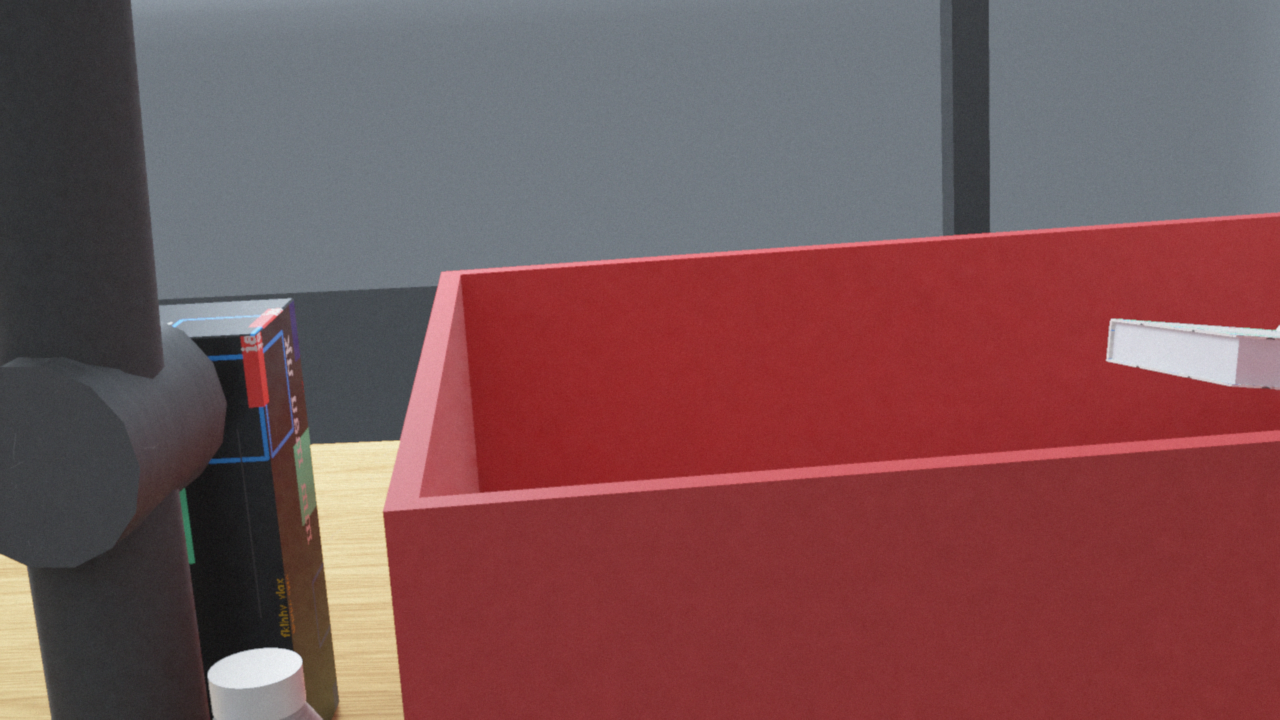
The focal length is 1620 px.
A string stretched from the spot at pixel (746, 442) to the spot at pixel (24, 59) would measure 19.3 inches.
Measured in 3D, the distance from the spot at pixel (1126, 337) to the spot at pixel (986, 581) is 12.0 inches.
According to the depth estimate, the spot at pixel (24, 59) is 21.2 inches from the camera.
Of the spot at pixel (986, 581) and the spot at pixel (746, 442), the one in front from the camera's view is the spot at pixel (986, 581).
